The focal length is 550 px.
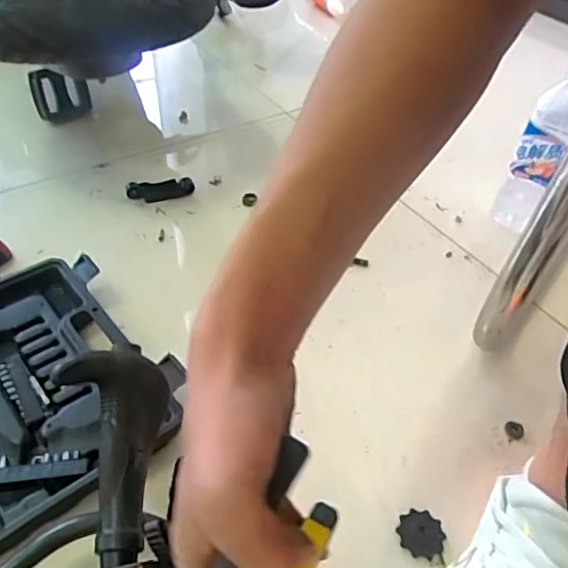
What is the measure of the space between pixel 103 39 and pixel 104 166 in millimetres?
213

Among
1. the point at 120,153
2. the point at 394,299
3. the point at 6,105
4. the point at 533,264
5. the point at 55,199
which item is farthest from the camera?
the point at 6,105

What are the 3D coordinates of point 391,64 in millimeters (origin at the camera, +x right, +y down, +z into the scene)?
(49, -99, 247)

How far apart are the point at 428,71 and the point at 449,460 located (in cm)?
33.0

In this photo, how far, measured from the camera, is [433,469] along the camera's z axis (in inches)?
17.83

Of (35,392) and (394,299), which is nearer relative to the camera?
(35,392)

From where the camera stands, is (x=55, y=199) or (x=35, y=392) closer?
(x=35, y=392)

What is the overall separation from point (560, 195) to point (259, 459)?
0.968ft

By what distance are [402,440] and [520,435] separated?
10.3 cm

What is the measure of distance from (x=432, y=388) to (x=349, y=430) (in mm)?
100

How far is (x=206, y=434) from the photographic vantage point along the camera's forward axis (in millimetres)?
208

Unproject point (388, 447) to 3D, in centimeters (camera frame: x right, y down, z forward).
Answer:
(8.9, 13.9, 46.7)

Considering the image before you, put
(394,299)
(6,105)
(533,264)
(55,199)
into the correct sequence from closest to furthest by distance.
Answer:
(533,264) → (394,299) → (55,199) → (6,105)

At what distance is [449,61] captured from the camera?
0.254 meters

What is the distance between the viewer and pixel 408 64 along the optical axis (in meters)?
0.248

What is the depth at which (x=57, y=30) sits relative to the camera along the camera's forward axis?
53.6 cm

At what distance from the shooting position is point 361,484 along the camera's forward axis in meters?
0.437

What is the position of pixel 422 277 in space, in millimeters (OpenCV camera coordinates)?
(156, -8, 618)

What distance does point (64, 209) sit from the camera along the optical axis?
25.93 inches

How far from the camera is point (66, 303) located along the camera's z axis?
55.6 cm

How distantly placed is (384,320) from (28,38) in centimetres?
44.8

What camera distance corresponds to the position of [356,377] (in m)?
0.523

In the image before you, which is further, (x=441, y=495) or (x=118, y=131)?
(x=118, y=131)
